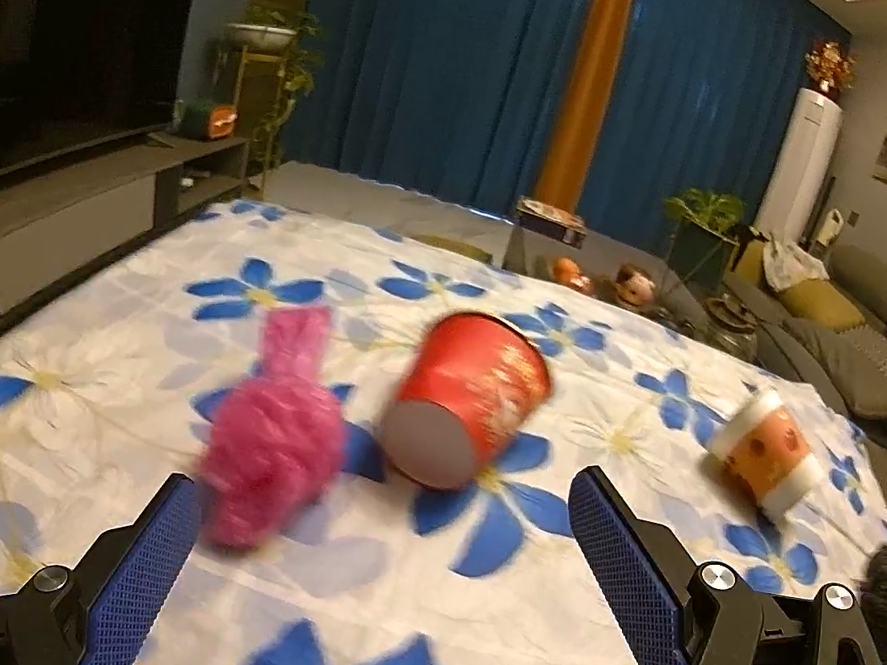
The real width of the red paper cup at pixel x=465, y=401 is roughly 6.1 cm.
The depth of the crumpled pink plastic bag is 17.8 cm.
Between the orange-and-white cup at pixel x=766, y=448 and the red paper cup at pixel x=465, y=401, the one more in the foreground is the red paper cup.
